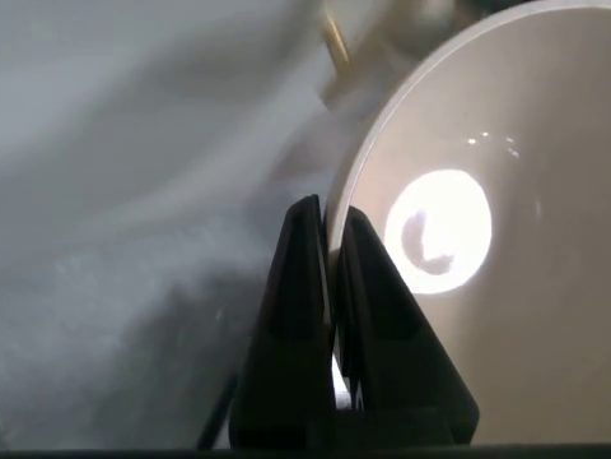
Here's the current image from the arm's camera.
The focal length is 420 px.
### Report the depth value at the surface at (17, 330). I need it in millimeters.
610mm.

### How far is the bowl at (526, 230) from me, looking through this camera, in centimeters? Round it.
19cm.

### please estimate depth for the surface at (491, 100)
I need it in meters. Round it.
0.16m.

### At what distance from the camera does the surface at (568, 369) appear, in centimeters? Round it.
17cm.

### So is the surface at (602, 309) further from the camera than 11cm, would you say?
Yes.

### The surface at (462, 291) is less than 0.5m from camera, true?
Yes.

